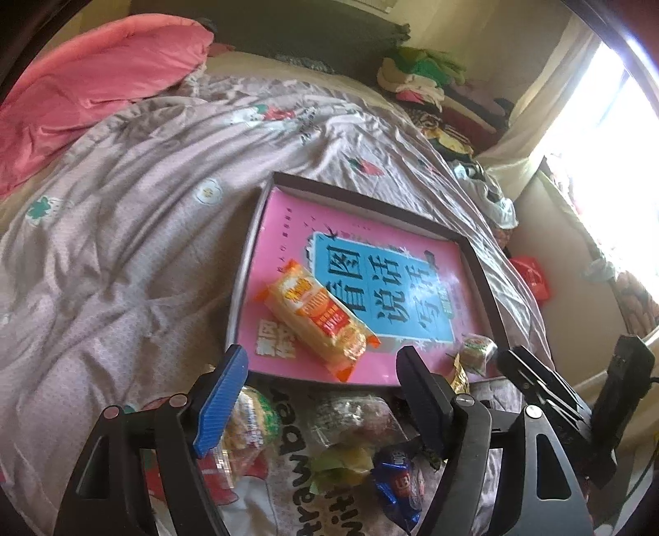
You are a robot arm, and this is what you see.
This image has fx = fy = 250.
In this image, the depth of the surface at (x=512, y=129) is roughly 45 inches.
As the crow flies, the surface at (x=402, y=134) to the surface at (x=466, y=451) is 33 inches.
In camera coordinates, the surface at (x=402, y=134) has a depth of 27 inches.
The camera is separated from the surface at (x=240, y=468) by 4 inches.
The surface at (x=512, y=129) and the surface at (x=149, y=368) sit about 80 inches from each other.
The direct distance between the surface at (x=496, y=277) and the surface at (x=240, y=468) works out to 17 inches.
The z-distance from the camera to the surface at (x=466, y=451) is 2 inches.
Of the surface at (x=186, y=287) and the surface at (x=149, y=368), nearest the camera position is the surface at (x=149, y=368).
